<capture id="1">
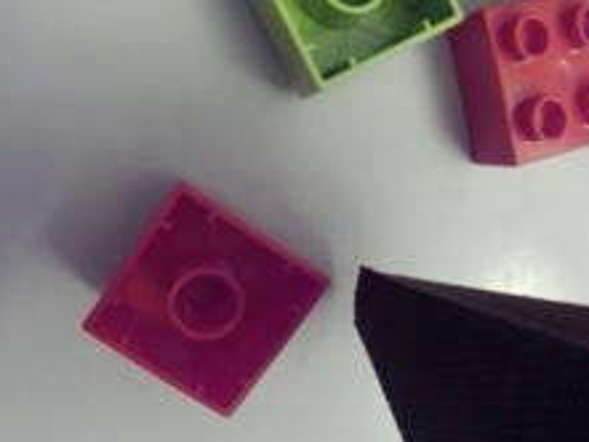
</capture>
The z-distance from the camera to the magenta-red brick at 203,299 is 0.11 m.
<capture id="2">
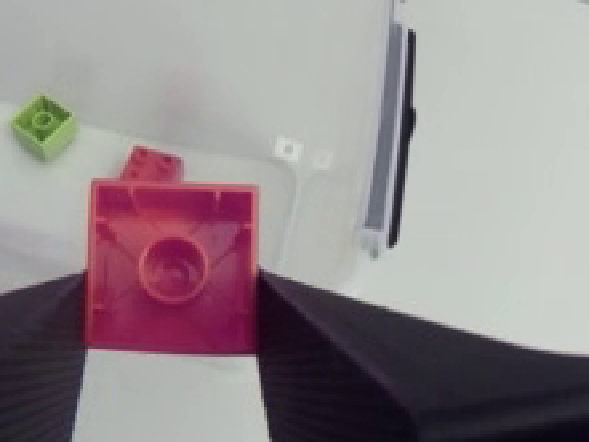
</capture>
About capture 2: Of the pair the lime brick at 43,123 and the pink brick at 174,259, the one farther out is the lime brick.
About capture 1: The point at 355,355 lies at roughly 0.13 m from the camera.
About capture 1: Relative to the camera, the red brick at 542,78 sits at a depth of 0.11 m.
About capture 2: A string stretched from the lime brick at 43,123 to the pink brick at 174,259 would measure 0.31 m.
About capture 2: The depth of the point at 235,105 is 0.35 m.
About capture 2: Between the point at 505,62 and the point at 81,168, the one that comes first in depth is the point at 81,168.
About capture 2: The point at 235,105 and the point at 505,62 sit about 0.24 m from each other.
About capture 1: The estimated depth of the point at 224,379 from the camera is 0.11 m.
